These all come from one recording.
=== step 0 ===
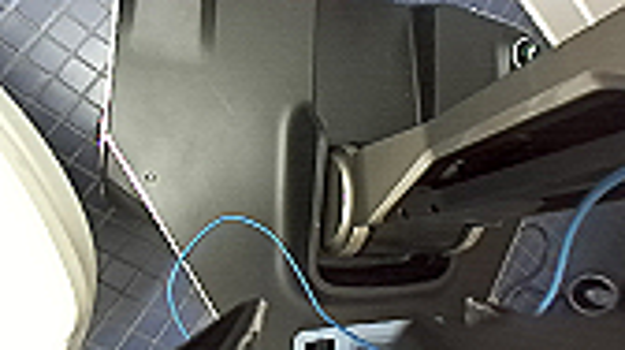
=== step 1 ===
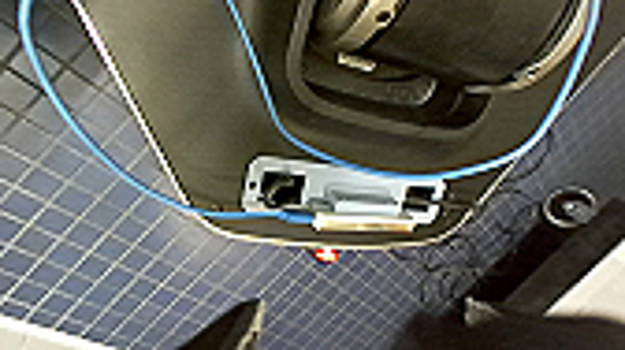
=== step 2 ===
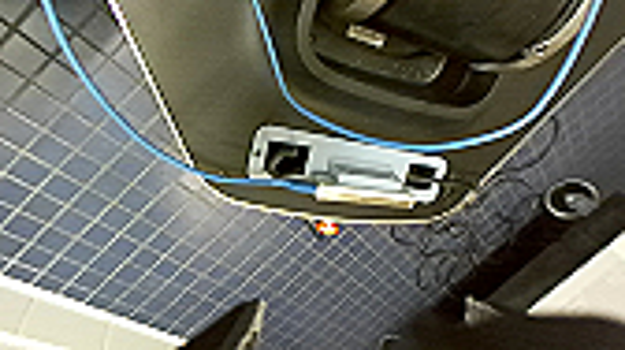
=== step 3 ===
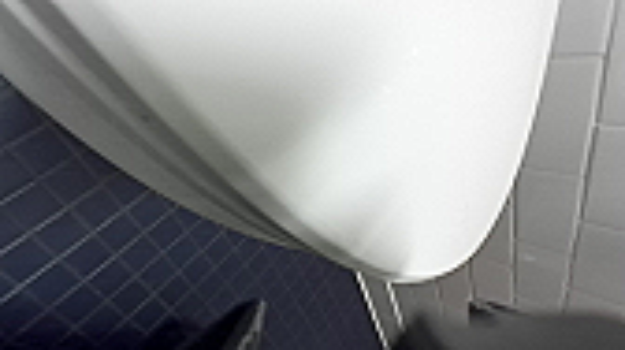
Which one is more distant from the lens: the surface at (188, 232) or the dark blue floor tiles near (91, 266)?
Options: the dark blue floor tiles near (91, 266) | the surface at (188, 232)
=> the surface at (188, 232)
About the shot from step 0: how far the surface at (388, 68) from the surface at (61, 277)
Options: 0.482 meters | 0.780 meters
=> 0.482 meters
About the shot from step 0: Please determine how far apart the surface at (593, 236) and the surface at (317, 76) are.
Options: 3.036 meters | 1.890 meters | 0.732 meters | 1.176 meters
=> 1.176 meters
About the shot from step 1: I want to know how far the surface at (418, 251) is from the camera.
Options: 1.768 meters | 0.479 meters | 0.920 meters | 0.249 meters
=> 0.920 meters
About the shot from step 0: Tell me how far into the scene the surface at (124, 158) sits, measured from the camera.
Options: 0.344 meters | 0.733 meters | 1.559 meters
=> 0.344 meters
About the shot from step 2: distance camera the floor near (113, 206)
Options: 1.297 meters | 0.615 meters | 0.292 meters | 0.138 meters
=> 0.615 meters
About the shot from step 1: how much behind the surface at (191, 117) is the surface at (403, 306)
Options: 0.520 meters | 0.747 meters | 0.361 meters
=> 0.747 meters
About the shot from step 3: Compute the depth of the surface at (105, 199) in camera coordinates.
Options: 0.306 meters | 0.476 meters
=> 0.476 meters
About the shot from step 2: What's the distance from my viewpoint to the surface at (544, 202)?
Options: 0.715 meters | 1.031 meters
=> 1.031 meters
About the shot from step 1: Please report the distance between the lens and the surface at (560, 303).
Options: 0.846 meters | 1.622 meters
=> 0.846 meters
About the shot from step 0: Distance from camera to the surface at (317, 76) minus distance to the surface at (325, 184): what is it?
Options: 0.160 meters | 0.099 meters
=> 0.099 meters
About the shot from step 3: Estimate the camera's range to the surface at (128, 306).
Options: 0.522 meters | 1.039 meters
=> 0.522 meters
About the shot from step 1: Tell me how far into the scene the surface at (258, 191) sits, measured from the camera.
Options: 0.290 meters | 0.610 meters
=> 0.290 meters
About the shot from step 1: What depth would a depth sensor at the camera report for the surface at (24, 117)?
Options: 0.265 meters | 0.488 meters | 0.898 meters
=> 0.488 meters
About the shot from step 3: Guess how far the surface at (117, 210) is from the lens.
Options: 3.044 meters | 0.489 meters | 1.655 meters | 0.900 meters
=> 0.489 meters
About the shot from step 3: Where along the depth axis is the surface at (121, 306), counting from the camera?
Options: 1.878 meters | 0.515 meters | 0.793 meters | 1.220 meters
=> 0.515 meters
